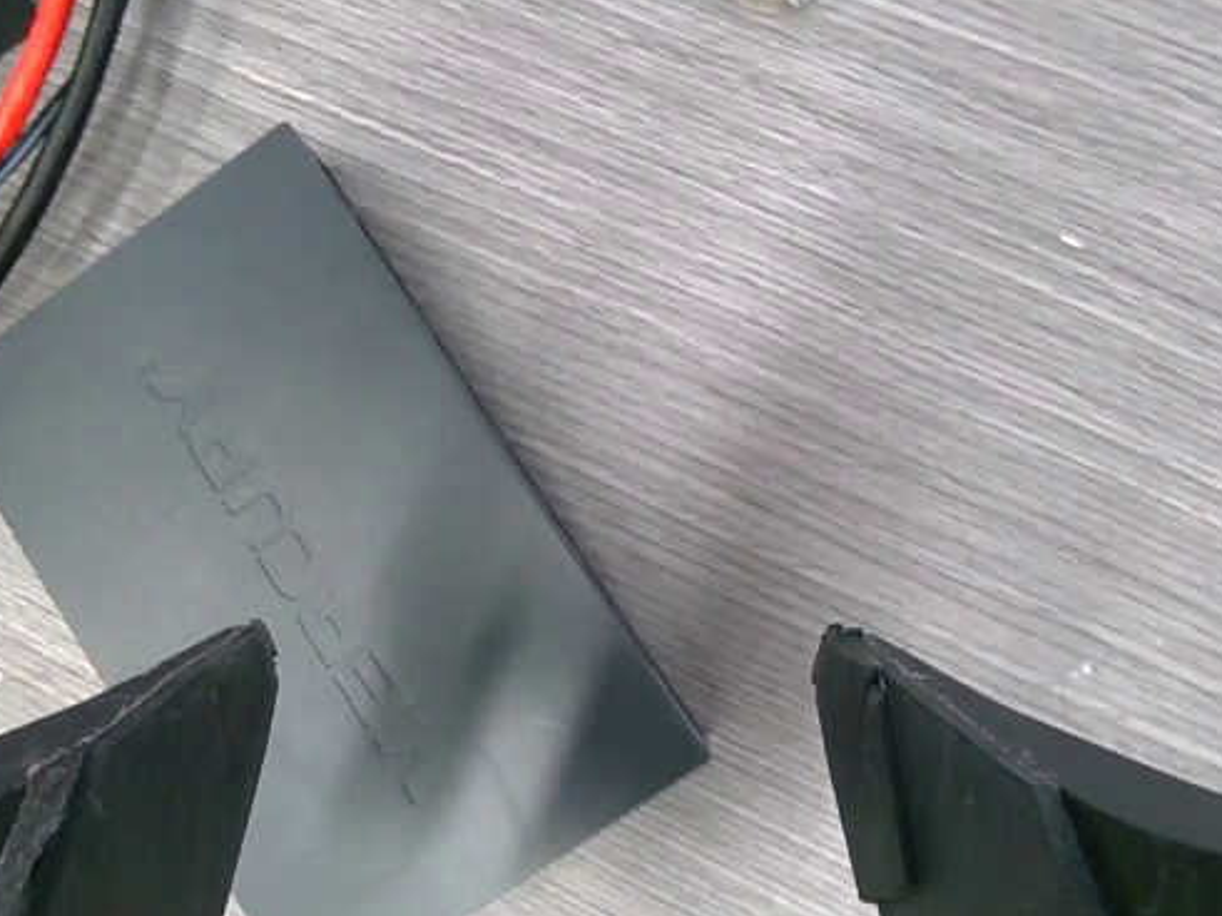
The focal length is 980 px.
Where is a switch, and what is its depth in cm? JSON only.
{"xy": [299, 533], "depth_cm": 20.0}
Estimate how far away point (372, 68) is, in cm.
22.6
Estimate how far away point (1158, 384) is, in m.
0.202
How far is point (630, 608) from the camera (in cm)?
21.6
